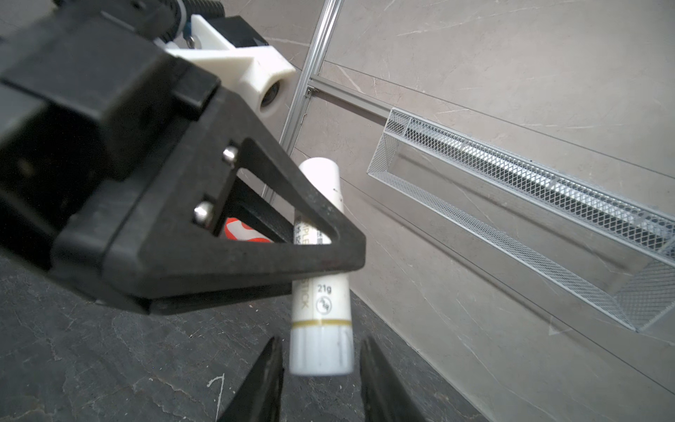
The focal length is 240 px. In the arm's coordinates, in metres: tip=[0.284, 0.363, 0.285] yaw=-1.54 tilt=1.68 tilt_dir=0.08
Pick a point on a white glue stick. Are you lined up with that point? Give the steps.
White glue stick: pixel (321, 303)
Spot straight below the gripper: (320, 346)
Gap right in the picture: about -0.007 m
Gap up in the picture: about 0.002 m
Picture right, in the arm's axes = (cos(yaw), sin(yaw)) = (cos(-1.54), sin(-1.54)) = (0.031, -1.000)
Picture up, in the arm's axes = (-sin(yaw), cos(yaw)) = (1.000, 0.031)
Move = gap right * picture right + gap up * picture up = -0.007 * (0.031, -1.000) + 0.002 * (1.000, 0.031) = (0.002, 0.007) m
Goal = tip + move = (0.284, 0.363) + (0.002, 0.007) = (0.286, 0.370) m
Length of the move = sqrt(0.002^2 + 0.007^2) = 0.007 m
Lined up (within 0.02 m)? 0.007 < 0.02, so yes
